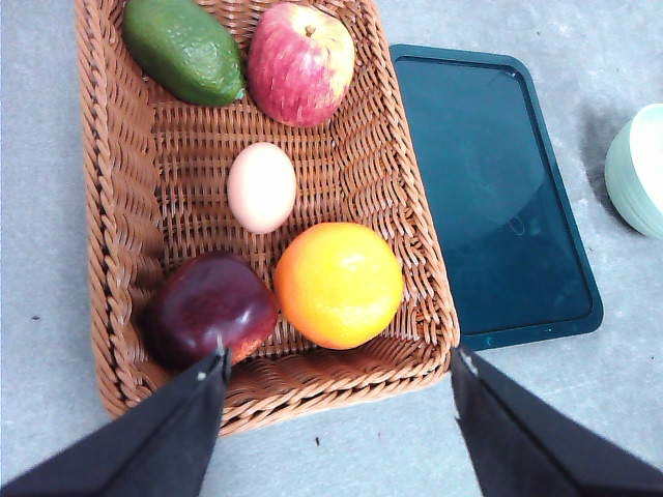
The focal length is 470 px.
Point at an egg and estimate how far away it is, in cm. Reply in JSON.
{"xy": [261, 186], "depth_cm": 28.9}
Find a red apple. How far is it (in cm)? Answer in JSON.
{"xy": [301, 62], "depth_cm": 29.2}
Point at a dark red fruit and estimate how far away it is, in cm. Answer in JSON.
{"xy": [208, 309], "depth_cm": 23.5}
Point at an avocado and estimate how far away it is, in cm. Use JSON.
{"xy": [184, 50], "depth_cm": 28.8}
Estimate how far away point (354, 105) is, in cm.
34.9
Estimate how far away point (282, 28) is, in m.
0.293
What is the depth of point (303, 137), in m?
0.355
